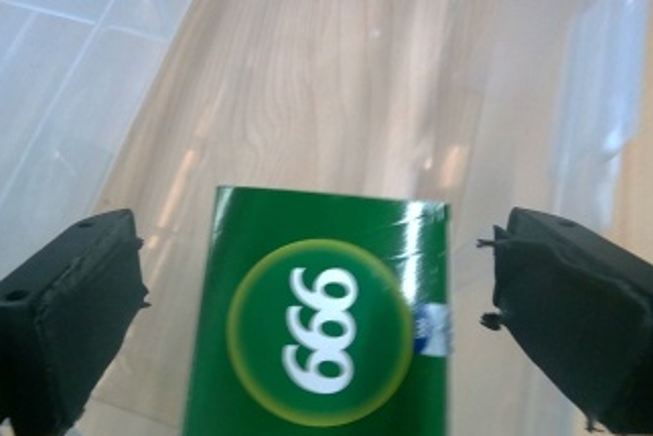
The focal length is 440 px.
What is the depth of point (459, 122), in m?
0.24
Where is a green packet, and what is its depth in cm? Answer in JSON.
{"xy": [317, 390], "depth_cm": 12.6}
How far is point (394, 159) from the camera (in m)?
0.23
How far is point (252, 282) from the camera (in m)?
0.14
